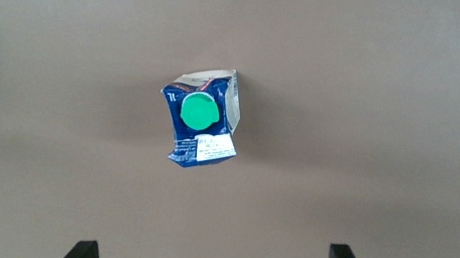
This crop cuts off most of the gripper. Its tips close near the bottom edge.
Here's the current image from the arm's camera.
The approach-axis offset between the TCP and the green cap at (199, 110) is 19.2 centimetres.
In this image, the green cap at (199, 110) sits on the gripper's left.
